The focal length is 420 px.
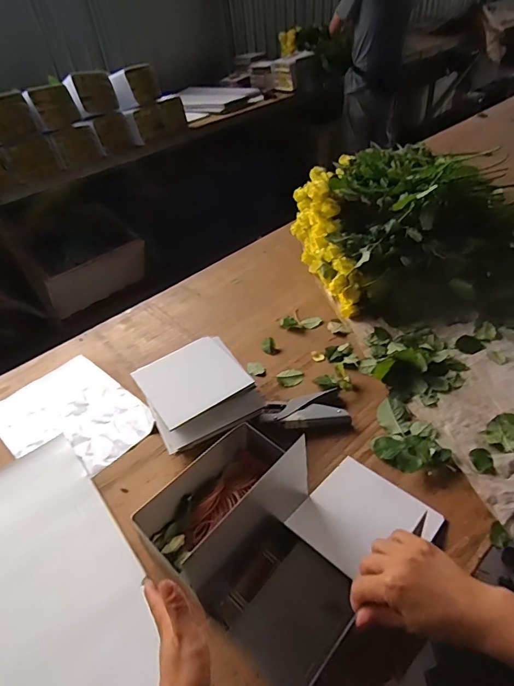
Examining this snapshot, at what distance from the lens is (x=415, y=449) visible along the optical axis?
0.648 metres

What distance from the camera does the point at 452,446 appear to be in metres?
0.661

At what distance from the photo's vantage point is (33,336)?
206.6 centimetres

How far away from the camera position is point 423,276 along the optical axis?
36.12 inches

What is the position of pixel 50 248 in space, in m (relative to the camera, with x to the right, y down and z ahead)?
(-1.008, -0.459, 2.048)

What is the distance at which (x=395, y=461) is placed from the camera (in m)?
0.649

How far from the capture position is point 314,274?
108.0 cm

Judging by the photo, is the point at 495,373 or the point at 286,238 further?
the point at 286,238

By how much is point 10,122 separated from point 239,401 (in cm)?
158.4

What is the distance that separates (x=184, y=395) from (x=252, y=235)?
1976 mm

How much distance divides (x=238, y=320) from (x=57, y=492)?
0.516 meters

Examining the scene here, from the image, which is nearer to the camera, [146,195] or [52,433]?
[52,433]

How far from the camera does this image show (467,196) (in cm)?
103.1

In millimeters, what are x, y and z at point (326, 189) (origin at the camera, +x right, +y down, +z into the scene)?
(166, -368, 1007)

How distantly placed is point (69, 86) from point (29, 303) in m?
0.963

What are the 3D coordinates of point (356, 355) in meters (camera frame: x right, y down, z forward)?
(0.201, 0.025, 0.852)

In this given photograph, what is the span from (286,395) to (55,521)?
0.430 metres

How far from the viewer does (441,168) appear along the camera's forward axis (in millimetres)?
1076

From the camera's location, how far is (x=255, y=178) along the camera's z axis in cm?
242.6

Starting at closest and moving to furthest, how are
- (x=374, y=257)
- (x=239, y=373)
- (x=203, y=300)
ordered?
(x=239, y=373), (x=374, y=257), (x=203, y=300)

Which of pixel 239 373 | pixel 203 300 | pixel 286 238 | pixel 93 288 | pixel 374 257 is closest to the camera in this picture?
pixel 239 373

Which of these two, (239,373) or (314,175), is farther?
(314,175)

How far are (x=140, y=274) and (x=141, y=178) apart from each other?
20.49 inches
